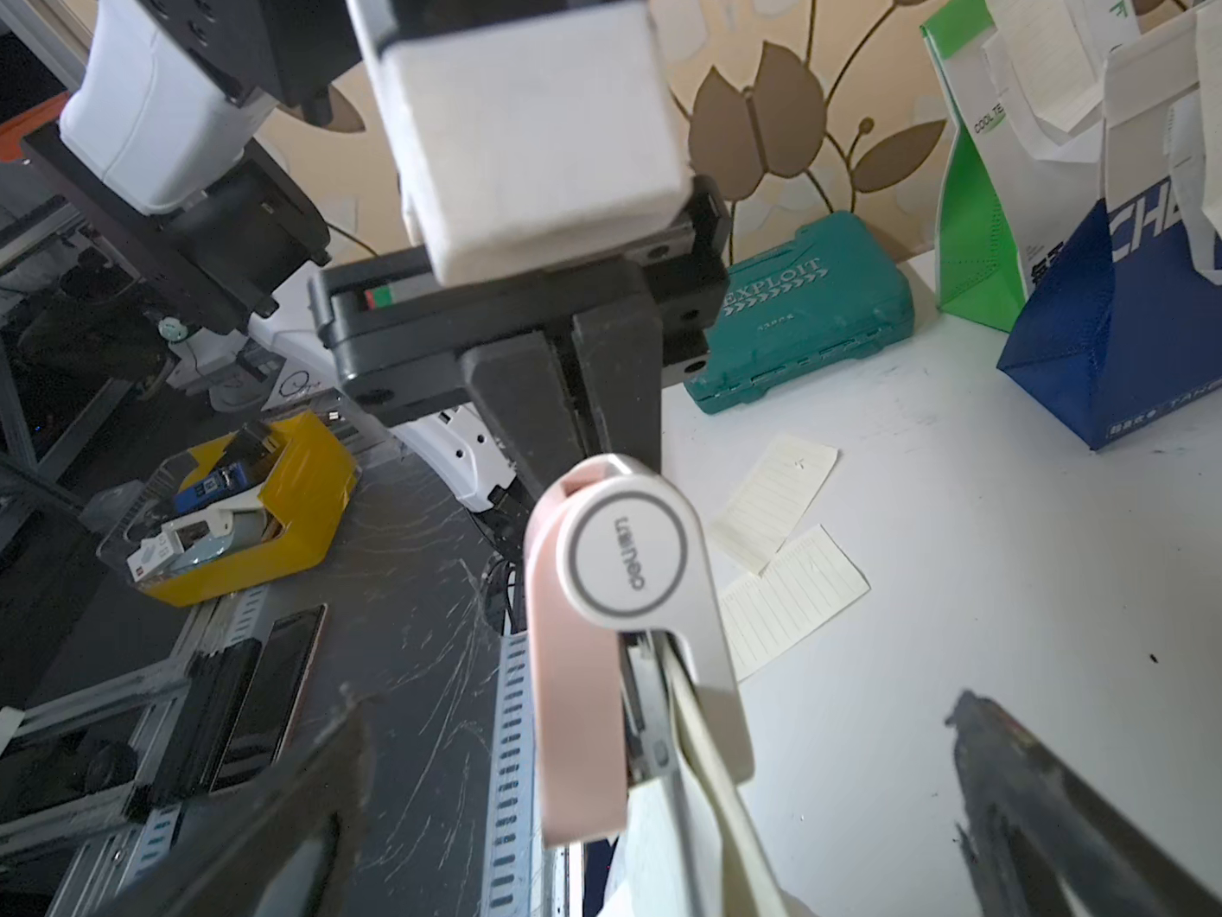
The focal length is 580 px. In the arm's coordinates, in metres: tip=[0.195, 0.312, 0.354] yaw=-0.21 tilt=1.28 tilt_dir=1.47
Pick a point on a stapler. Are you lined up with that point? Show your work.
Stapler: at (624, 567)
Spot straight below the gripper: (689, 774)
Error right in the picture ≈ -0.005 m
Error up in the picture ≈ 0.030 m
Picture right, in the arm's axes = (cos(yaw), sin(yaw)) = (cos(-0.21), sin(-0.21)) = (0.978, -0.208)
Picture up, in the arm's axes = (-sin(yaw), cos(yaw)) = (0.208, 0.978)
Move = error right * picture right + error up * picture up = -0.005 * (0.978, -0.208) + 0.030 * (0.208, 0.978) = (0.001, 0.030) m
New position = tip + move = (0.195, 0.312) + (0.001, 0.030) = (0.196, 0.342) m
Distance to move = sqrt(0.001^2 + 0.030^2) = 0.030 m
Lined up (within 0.02 m)? 0.030 >= 0.02, so no
